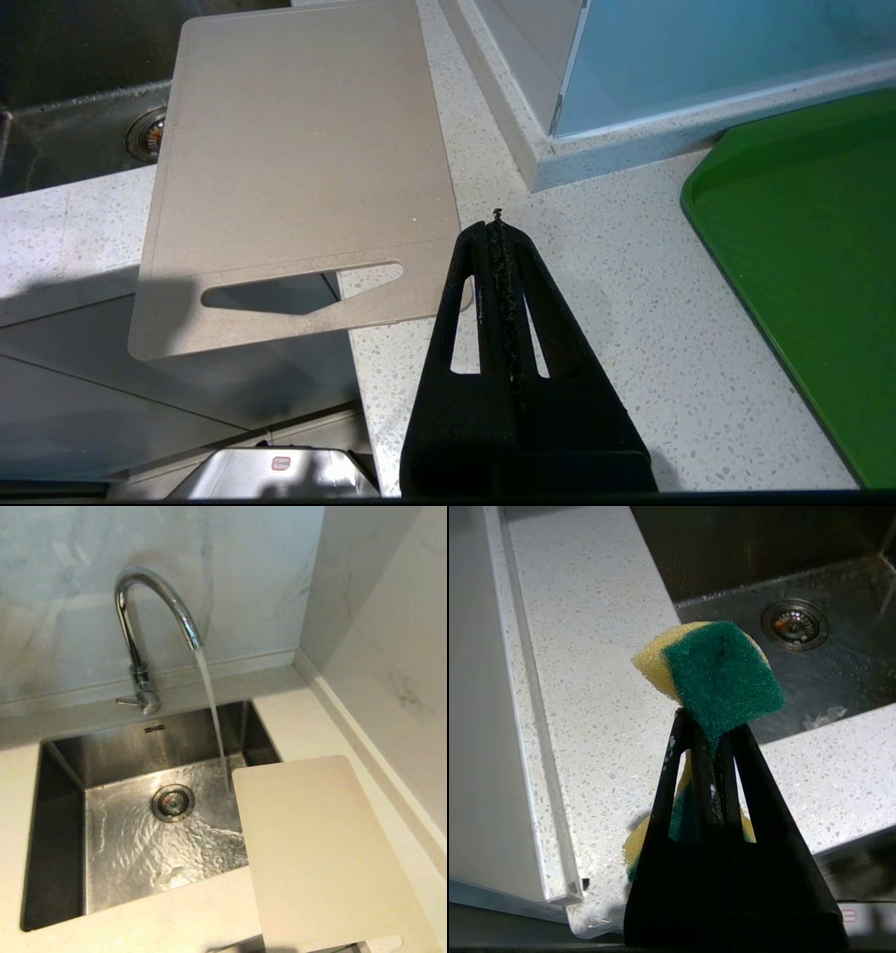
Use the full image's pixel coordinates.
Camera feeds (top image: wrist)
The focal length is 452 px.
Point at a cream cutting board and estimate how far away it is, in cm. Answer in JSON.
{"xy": [293, 155], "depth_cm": 38.6}
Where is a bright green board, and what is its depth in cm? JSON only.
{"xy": [806, 245], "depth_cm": 34.3}
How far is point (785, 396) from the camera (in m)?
0.290
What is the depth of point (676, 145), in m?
0.367
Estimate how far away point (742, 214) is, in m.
0.356
